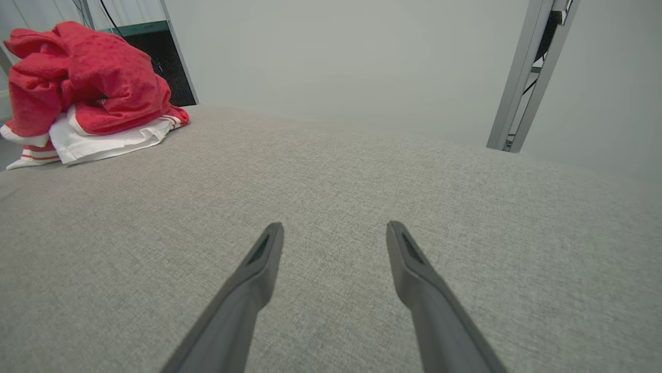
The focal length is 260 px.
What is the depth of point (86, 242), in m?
0.187
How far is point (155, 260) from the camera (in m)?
0.166
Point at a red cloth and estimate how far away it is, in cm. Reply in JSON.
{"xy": [81, 69], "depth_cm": 26.8}
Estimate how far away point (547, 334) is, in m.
0.113
